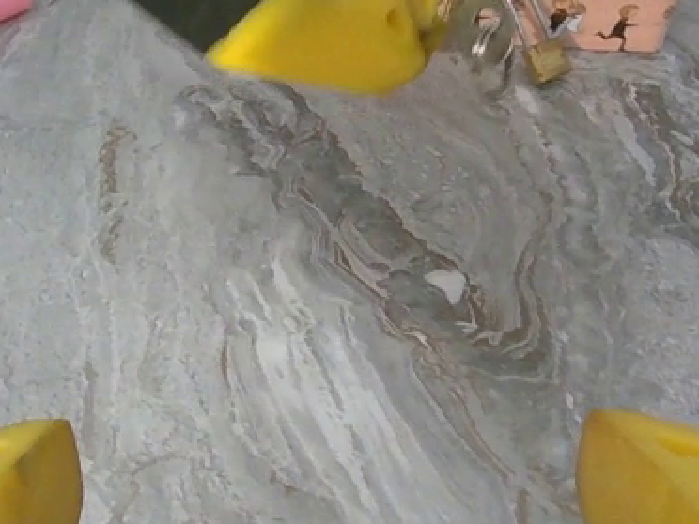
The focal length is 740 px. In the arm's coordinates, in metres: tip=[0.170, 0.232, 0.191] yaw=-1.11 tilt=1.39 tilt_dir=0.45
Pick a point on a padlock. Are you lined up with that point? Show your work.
Padlock: at (545, 62)
Spot straight below the gripper: below the image
Error right in the image: about 0.149 m
Error up in the image: about 0.379 m
Image right, in the arm's axes = (cos(yaw), sin(yaw)) = (cos(-1.11), sin(-1.11)) = (0.445, -0.896)
Image up, in the arm's axes = (-sin(yaw), cos(yaw)) = (0.896, 0.445)
Move = error right * image right + error up * image up = 0.149 * (0.445, -0.896) + 0.379 * (0.896, 0.445) = (0.406, 0.035) m
Target = tip + move = (0.170, 0.232) + (0.406, 0.035) = (0.576, 0.267) m
Length of the move = sqrt(0.406^2 + 0.035^2) = 0.408 m
Lined up (within 0.02 m)? 0.408 >= 0.02, so no
